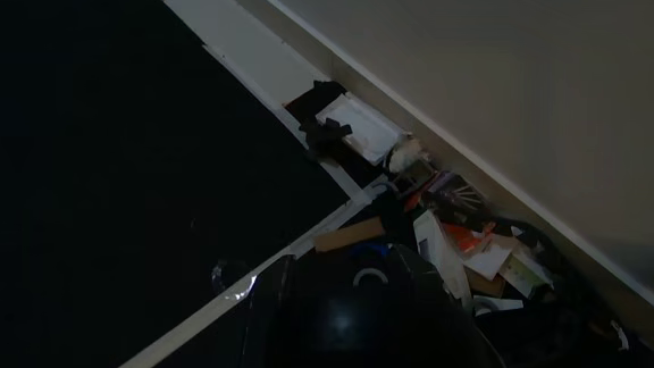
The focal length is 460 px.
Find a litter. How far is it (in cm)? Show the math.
Location: (449, 249)
Edges: (416, 218), (470, 301)
Size in pixels = √((470 - 416)² + (301 - 218)²) = 99 px
Real size ≈ 16.3 cm
Depth = focal length · real size / size in pixels = 460 · 16.3 / 99 = 75.7 cm
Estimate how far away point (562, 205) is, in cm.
71.9
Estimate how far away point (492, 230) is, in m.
0.809
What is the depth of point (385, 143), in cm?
93.4
